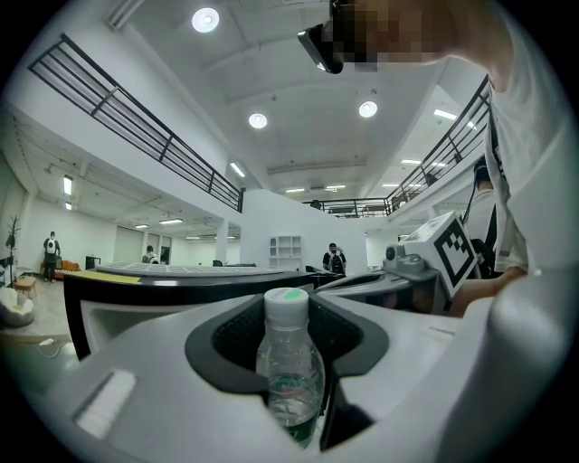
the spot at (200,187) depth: 2.96 m
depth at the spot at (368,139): 4.46 m
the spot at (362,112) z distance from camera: 2.77 m
